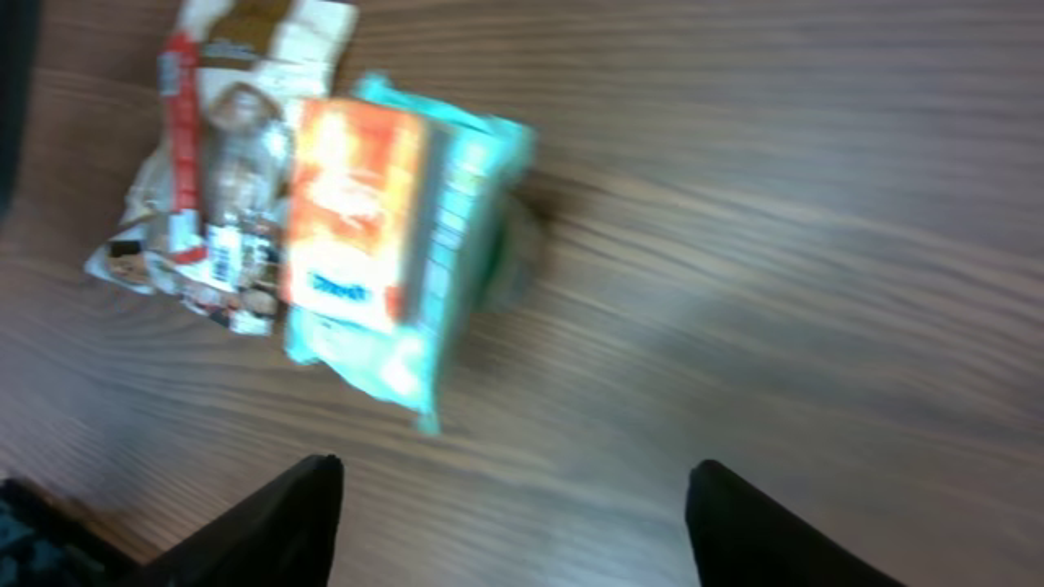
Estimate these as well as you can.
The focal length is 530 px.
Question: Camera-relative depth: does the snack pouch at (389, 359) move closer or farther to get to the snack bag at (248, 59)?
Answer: farther

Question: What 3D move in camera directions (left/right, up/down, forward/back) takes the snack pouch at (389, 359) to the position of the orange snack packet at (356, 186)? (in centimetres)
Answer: left by 0.4, then up by 6.4, then back by 3.0

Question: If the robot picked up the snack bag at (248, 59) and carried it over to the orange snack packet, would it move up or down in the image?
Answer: down

